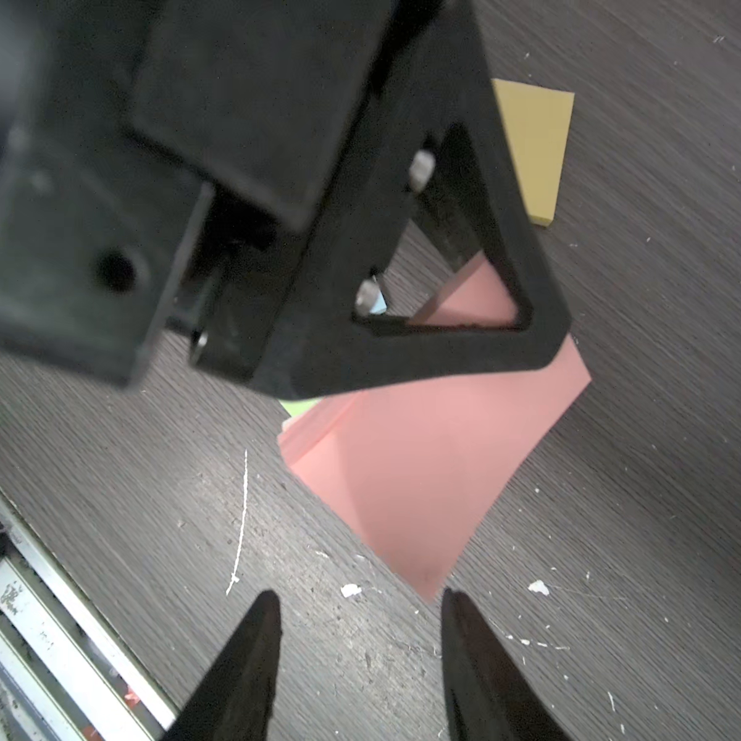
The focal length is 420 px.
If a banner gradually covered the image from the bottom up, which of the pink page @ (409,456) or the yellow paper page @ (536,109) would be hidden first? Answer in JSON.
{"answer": "the pink page"}

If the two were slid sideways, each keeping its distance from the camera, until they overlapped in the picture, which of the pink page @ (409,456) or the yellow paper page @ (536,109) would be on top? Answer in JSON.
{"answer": "the pink page"}

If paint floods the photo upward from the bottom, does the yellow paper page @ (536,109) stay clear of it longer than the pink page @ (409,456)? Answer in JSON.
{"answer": "yes"}

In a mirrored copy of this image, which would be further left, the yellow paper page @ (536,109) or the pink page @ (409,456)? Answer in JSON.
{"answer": "the yellow paper page"}

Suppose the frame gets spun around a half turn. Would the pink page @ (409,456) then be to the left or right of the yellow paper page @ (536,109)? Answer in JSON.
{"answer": "right"}

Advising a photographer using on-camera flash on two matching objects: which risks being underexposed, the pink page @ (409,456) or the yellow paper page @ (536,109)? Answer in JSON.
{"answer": "the yellow paper page"}

